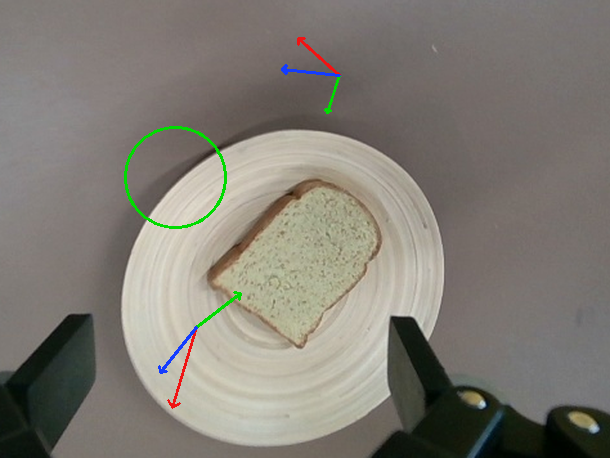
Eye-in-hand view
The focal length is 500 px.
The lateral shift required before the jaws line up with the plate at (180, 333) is 7.5 cm left.
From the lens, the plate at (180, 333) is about 45.6 cm away.
